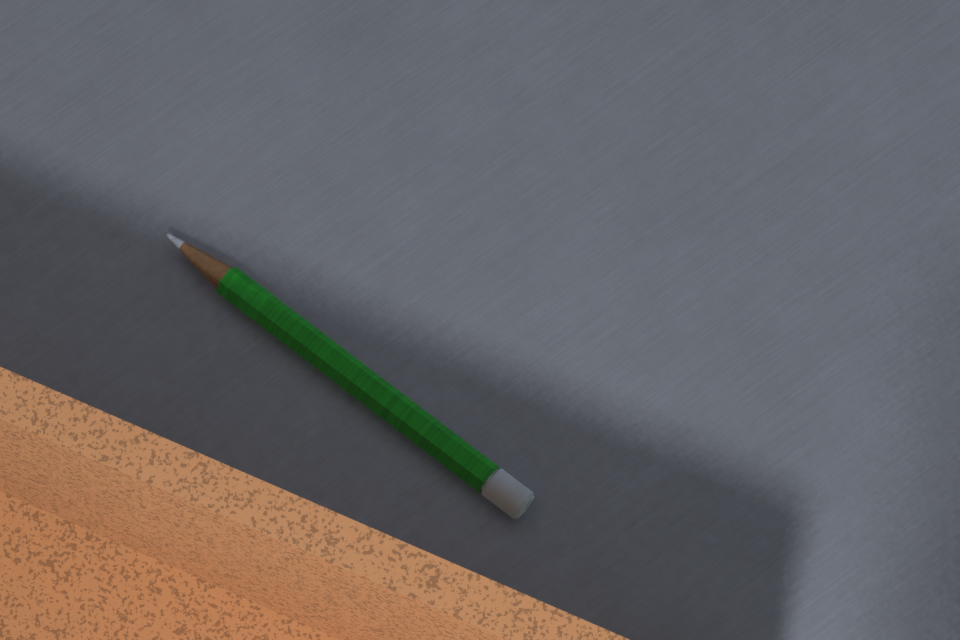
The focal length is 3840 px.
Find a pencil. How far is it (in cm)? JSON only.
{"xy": [361, 382], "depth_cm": 116.1}
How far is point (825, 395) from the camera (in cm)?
116.8
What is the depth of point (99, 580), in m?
1.152
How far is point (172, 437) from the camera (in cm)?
116.7
